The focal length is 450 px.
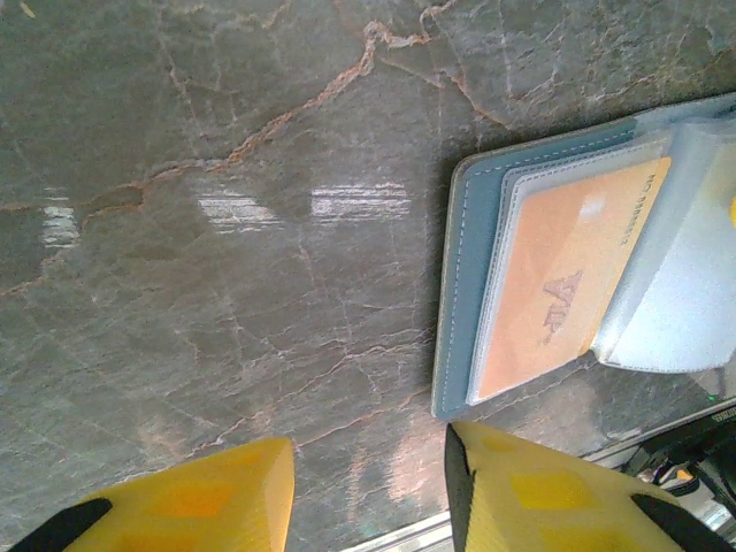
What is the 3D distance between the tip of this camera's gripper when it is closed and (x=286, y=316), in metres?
0.04

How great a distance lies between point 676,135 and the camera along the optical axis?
13.1 centimetres

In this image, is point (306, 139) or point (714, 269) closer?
point (306, 139)

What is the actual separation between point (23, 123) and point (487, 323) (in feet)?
0.40

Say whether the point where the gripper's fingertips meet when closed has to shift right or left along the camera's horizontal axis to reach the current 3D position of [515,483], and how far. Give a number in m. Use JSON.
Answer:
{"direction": "right", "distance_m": 0.022}

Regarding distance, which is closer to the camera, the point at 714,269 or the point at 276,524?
the point at 276,524

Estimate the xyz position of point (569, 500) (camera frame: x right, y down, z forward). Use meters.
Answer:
(0.031, 0.033, 0.067)

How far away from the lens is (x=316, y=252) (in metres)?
0.11

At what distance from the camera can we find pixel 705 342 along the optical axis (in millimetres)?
187

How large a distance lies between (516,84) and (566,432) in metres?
0.22

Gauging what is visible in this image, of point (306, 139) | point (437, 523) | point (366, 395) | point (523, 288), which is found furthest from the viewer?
point (437, 523)

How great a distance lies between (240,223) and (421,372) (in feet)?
0.30

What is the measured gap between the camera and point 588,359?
214 millimetres

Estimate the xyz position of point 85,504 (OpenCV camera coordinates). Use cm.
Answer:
(-4.0, 3.3, 6.4)

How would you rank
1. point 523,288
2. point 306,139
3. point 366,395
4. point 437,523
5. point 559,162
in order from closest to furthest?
point 306,139
point 559,162
point 523,288
point 366,395
point 437,523

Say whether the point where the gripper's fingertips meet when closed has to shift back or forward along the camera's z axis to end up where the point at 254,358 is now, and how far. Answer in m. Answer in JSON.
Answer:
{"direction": "forward", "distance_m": 0.034}

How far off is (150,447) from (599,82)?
0.529ft

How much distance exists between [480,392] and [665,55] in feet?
0.39

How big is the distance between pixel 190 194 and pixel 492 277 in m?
0.08

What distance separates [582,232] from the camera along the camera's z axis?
13.2 cm

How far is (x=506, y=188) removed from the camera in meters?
0.11

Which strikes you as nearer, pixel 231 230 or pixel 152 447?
pixel 231 230

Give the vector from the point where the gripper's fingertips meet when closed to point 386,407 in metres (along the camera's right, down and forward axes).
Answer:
(0.008, 0.014, 0.076)

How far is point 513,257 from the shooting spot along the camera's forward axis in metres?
0.13

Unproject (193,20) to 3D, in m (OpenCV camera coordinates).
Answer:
(-0.028, -0.043, 0.075)

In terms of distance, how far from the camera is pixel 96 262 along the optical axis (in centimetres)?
9.3

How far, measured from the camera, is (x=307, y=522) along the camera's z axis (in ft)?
0.66
